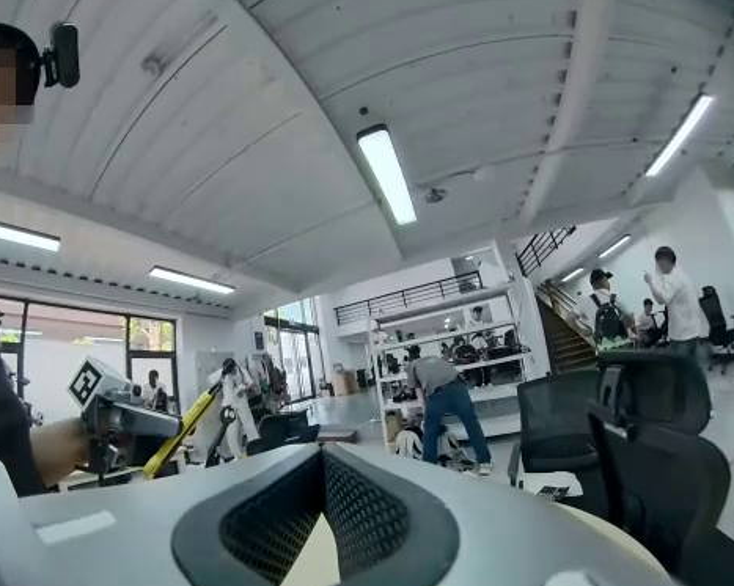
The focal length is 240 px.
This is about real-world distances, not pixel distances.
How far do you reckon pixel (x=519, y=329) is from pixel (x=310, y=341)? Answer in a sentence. Pixel (x=519, y=329) and pixel (x=310, y=341) are 4.17 meters apart.
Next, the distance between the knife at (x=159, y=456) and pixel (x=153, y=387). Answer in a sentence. The actual distance between the knife at (x=159, y=456) and pixel (x=153, y=387) is close to 4.40 meters.
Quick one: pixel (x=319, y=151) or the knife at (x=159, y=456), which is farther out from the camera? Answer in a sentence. Seen from the camera, of the knife at (x=159, y=456) and pixel (x=319, y=151) the further one is pixel (x=319, y=151).
